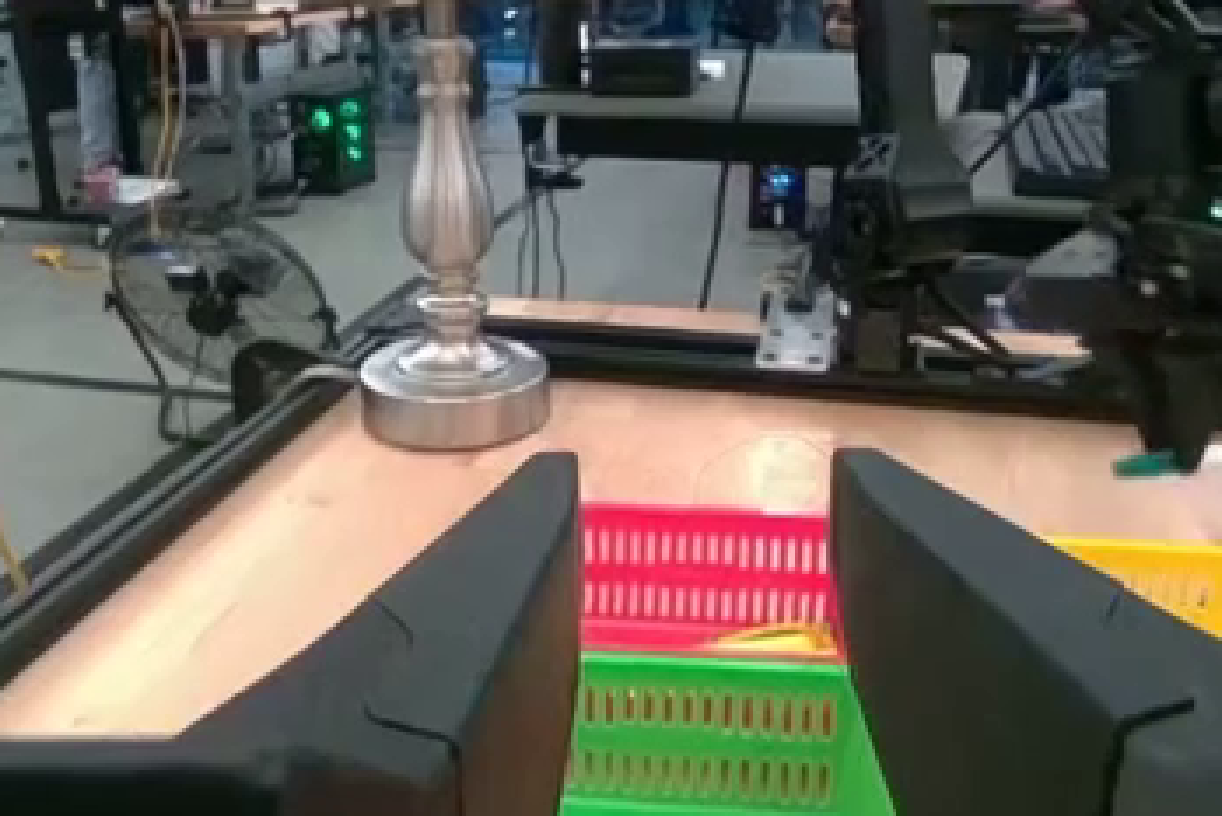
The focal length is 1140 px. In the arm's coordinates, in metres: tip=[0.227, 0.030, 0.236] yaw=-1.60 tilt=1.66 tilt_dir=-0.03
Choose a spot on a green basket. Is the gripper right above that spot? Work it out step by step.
Green basket: at (723, 789)
Going straight down, the gripper lands: below the picture
Gap right in the picture: about 0.039 m
Gap up in the picture: about 0.248 m
Picture right, in the arm's axes = (cos(yaw), sin(yaw)) = (cos(-1.60), sin(-1.60)) = (-0.029, -1.000)
Picture up, in the arm's axes = (-sin(yaw), cos(yaw)) = (1.000, -0.029)
Move = gap right * picture right + gap up * picture up = 0.039 * (-0.029, -1.000) + 0.248 * (1.000, -0.029) = (0.247, -0.046) m
Goal = tip + move = (0.227, 0.030) + (0.247, -0.046) = (0.474, -0.016) m
Distance to move = sqrt(0.247^2 + (-0.046)^2) = 0.251 m
Lined up (within 0.02 m)? 0.251 >= 0.02, so no
